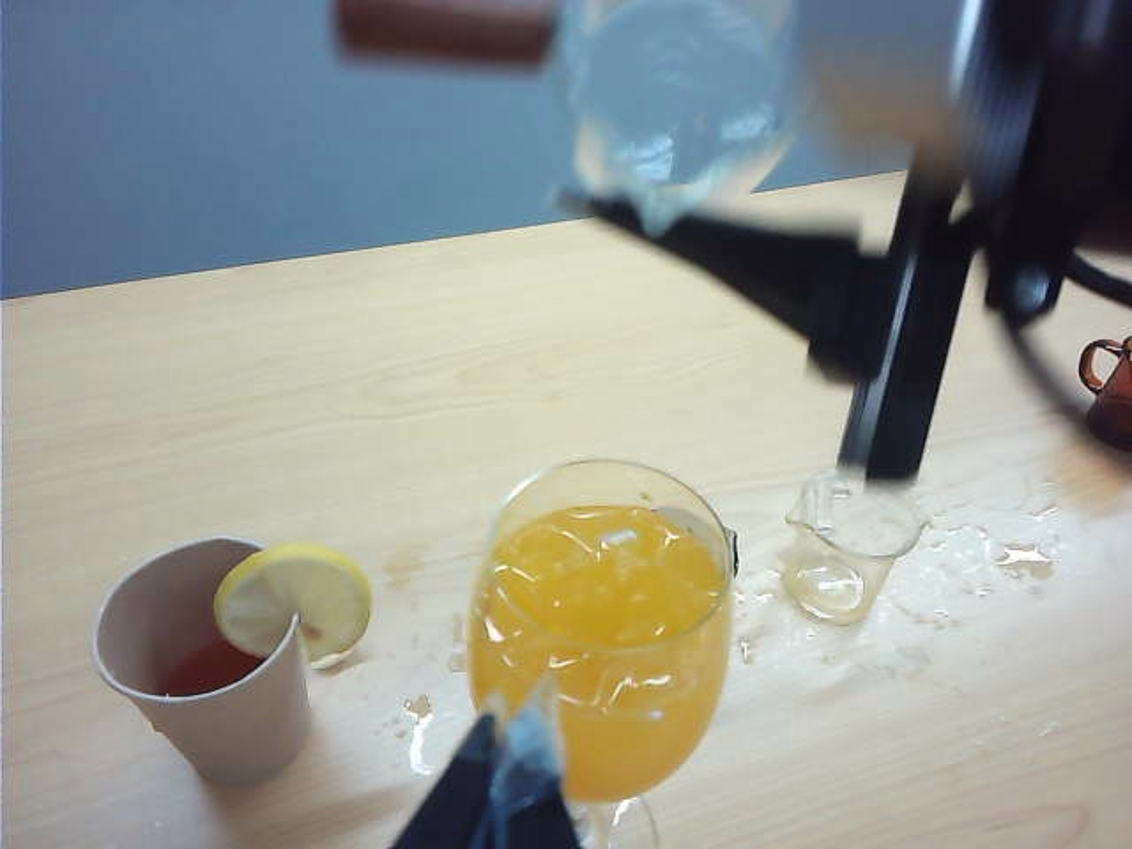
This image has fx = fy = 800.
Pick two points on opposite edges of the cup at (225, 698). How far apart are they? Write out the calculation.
True size ≈ 10.7 cm
Endpoints: (152, 559), (266, 776)
Size in pixels = sqrt((266 - 152)^2 + (776 - 559)^2) = 245 px
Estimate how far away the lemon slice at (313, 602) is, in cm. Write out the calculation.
True size ≈ 5.7 cm
Endpoints: (217, 591), (370, 610)
Size in pixels = sqrt((370 - 217)^2 + (610 - 591)^2) = 154 px
Distance = focal length * true size / size in pixels = 800 * 5.7 / 154 = 29.6 cm
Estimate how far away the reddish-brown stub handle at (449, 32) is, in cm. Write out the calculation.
True size ≈ 4.6 cm
Endpoints: (338, 32), (552, 32)
Size in pixels = 552 - 338 = 214 px
Distance = focal length * true size / size in pixels = 800 * 4.6 / 214 = 17.2 cm
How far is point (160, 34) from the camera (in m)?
0.57
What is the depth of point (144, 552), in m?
0.44
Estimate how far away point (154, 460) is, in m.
0.49
